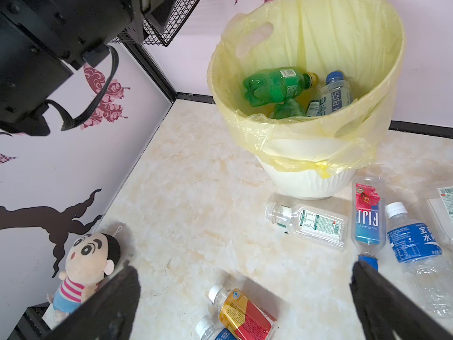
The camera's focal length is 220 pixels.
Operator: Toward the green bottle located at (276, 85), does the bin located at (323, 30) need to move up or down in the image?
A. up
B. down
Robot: B. down
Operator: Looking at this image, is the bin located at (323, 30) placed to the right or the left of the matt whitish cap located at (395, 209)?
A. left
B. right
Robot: A. left
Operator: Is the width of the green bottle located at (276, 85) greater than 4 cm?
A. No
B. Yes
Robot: B. Yes
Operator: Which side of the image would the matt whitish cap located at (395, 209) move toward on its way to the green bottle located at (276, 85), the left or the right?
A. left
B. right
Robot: A. left
